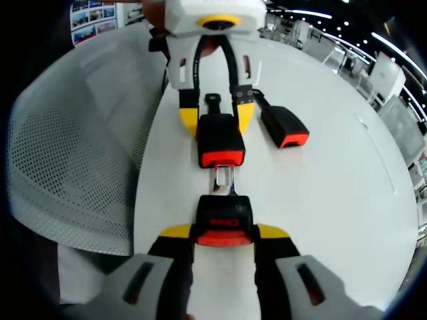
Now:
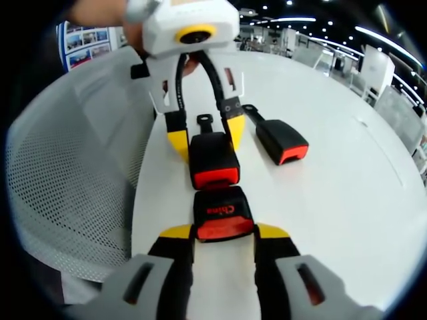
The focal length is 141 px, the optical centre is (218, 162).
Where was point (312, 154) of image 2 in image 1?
[312, 142]
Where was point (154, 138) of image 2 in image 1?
[162, 112]
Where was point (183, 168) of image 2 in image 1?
[190, 144]
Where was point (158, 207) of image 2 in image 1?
[164, 178]
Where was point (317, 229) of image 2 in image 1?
[311, 213]
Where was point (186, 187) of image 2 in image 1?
[192, 163]
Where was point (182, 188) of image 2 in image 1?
[188, 164]
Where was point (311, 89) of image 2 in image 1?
[318, 82]
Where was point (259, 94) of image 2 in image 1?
[267, 79]
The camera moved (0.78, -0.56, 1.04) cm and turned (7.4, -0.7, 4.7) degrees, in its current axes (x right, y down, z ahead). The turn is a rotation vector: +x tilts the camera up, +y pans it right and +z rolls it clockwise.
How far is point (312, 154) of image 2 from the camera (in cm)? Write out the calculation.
Same point in image 1: (312, 142)
Lens distortion: too large to triangulate
Depth by eye ≈ 18.4 cm
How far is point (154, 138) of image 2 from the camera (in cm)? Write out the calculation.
Same point in image 1: (162, 112)
Lens distortion: too large to triangulate
Depth by eye ≈ 21.7 cm
